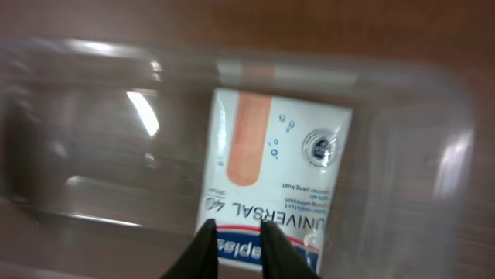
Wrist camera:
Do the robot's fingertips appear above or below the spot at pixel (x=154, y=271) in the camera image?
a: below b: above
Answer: b
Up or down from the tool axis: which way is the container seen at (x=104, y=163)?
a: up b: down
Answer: b
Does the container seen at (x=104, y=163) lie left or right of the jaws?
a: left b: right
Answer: a
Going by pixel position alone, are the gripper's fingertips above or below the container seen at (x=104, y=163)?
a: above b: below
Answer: b
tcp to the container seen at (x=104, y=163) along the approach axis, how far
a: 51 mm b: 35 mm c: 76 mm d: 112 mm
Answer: d
